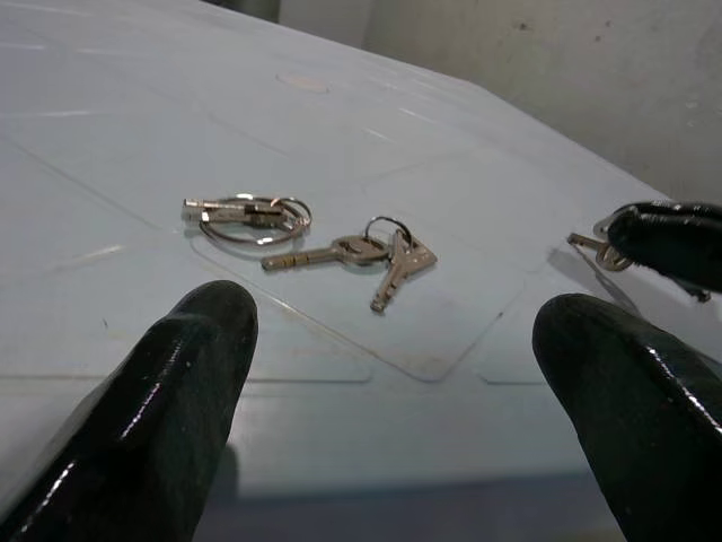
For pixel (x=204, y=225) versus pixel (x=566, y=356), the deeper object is pixel (x=204, y=225).
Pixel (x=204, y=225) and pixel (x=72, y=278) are 0.052 metres apart.
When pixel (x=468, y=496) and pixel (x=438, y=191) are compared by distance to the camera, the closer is pixel (x=468, y=496).
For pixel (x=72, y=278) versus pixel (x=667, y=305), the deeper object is pixel (x=667, y=305).
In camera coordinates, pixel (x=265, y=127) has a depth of 0.297 metres.
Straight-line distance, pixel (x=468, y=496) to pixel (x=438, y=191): 0.204 metres.
